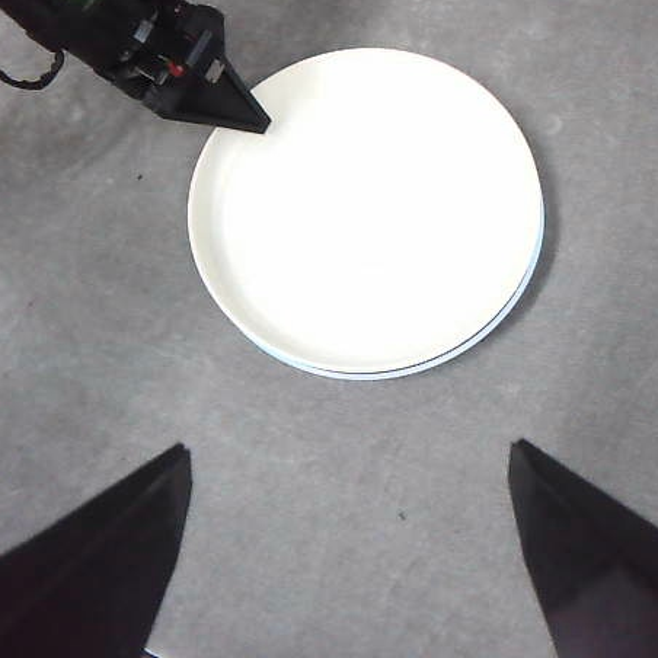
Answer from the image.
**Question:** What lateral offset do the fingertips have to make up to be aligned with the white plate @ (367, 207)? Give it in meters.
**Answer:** Right: 0.011 meters

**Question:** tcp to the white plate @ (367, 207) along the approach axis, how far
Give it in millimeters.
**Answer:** Approx. 304 millimeters

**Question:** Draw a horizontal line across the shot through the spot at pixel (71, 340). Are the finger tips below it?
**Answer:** Yes

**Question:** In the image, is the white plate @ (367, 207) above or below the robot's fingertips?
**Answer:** Above

